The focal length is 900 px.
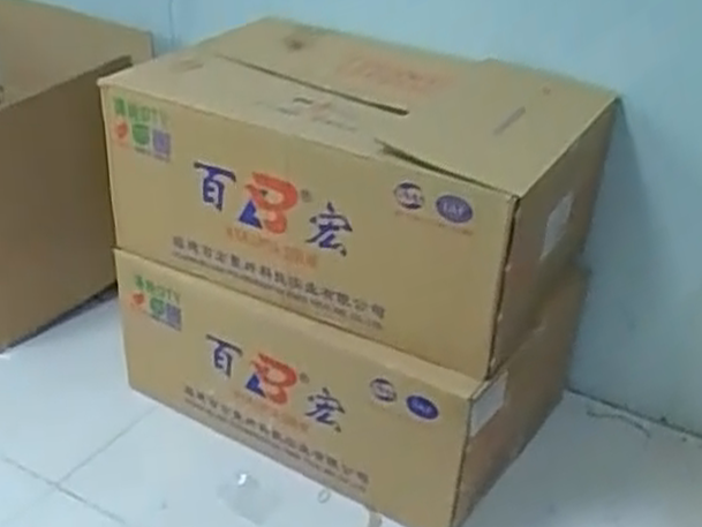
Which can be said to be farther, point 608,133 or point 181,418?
point 181,418

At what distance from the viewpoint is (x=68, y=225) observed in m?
1.512

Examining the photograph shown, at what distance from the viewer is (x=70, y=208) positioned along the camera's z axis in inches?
57.58

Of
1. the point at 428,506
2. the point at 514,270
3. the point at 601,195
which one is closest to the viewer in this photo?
the point at 514,270

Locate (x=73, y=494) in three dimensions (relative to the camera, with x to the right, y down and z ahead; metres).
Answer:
(-0.445, 0.369, 1.430)

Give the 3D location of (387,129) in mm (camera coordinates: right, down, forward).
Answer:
(53, -192, 1311)

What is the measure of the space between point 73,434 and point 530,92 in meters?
0.921

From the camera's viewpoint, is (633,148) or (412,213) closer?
(412,213)

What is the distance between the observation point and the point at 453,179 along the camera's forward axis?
1.141 metres

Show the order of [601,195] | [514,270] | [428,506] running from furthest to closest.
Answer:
[601,195] → [428,506] → [514,270]

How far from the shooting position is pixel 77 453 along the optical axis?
4.854ft

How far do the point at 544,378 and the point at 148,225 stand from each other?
693 millimetres

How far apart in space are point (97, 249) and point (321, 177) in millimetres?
521

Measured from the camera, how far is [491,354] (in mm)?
1217

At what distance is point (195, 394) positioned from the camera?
1538 mm

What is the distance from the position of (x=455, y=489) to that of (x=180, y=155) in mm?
637

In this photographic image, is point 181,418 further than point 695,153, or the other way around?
point 181,418

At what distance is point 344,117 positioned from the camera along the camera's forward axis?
54.22 inches

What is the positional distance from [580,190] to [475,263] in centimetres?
29.2

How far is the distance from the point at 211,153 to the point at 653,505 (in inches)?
34.42

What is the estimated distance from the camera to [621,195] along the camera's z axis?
1.496 meters

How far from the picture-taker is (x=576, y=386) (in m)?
1.615

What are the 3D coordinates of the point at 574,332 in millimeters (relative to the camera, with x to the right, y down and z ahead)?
(390, 121, 1567)
